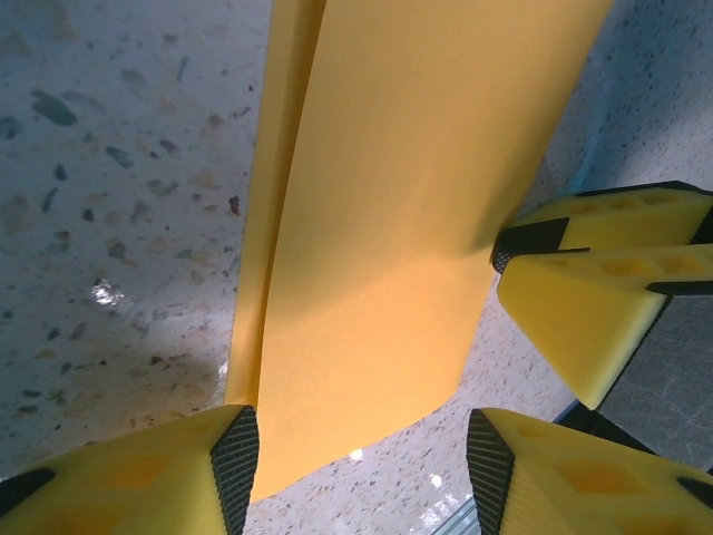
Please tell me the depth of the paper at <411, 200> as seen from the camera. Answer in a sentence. From the viewpoint of this photo, the paper at <411, 200> is 4.2in away.
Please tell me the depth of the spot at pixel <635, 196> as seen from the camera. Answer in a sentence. From the viewpoint of this photo, the spot at pixel <635, 196> is 5.7in away.
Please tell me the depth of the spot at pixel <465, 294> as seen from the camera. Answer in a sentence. From the viewpoint of this photo, the spot at pixel <465, 294> is 5.8in away.
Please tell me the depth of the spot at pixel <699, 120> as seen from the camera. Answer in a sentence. From the viewpoint of this photo, the spot at pixel <699, 120> is 8.9in away.
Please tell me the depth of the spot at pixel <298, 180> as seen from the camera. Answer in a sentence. From the viewpoint of this photo, the spot at pixel <298, 180> is 3.3in away.
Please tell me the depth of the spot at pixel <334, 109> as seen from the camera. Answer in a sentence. From the viewpoint of this photo, the spot at pixel <334, 109> is 3.2in away.
